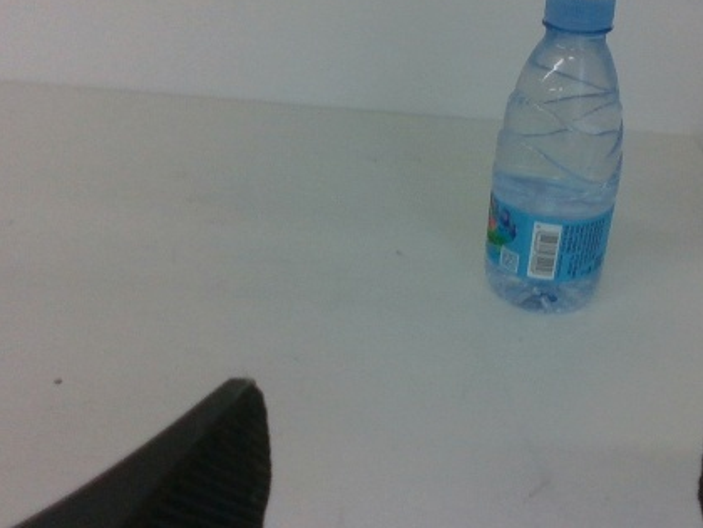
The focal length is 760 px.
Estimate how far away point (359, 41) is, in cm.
61.6
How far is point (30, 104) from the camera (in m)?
0.586
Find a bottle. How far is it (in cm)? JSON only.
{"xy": [558, 161], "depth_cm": 37.3}
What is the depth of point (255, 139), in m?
0.570
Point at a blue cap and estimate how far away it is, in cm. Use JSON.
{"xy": [579, 5], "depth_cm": 34.9}
